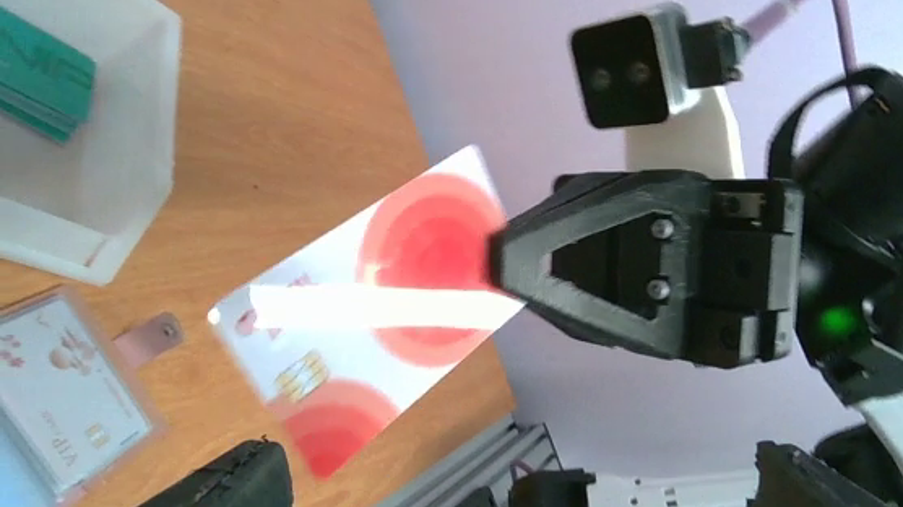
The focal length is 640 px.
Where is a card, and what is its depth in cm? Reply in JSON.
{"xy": [337, 382], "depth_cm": 15.7}
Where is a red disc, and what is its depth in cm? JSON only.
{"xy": [427, 233], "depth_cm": 17.3}
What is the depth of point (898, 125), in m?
0.255
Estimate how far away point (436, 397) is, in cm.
67.0
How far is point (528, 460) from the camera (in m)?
0.796
